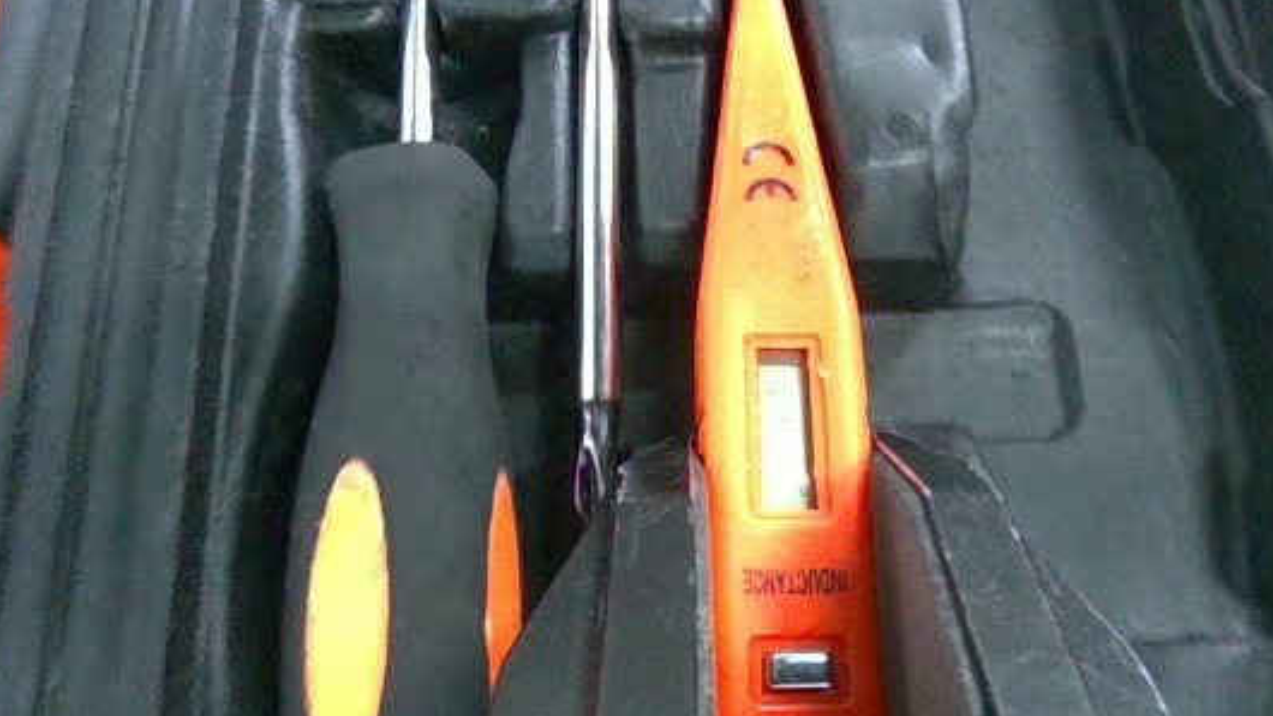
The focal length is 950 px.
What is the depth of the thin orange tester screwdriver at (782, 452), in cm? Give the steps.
True size ≈ 1.6 cm
Edges: (697, 456), (873, 448)
Size in pixels = √((873 − 697)² + (456 − 448)²) = 176 px
Distance from the camera = focal length × true size ÷ size in pixels = 950 × 1.6 ÷ 176 = 8.6 cm
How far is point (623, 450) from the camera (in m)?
0.113
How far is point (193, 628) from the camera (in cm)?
8.6
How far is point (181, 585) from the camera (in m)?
0.085
